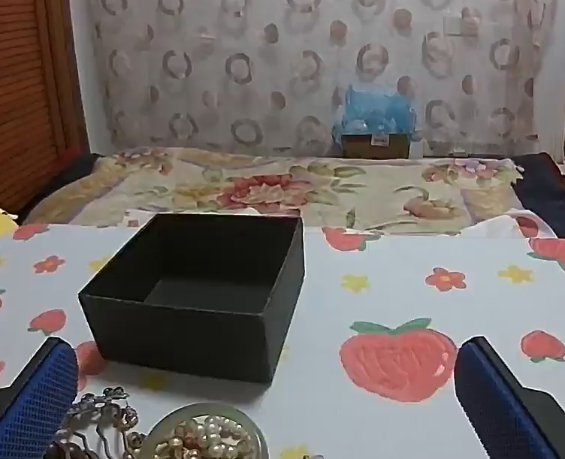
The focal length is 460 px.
The camera sees the point at [30, 85] at a depth of 1.2 m.
The estimated distance from the point at [3, 89] to the point at [563, 134] is 2.4 m.
Seen from the camera, the point at [101, 32] lies at a depth of 2.1 m.
The straight-line distance between the point at [30, 85] and the point at [206, 131] is 1.2 m.
The camera's distance to the point at [409, 65] comes out to 2.0 m.
Out of the point at [3, 89] and the point at [563, 134], the one further from the camera is the point at [563, 134].
The Euclidean distance from the point at [101, 32] to the point at [409, 65] measures 1.6 m.
The estimated depth of the point at [170, 3] from the camera is 2.0 m.
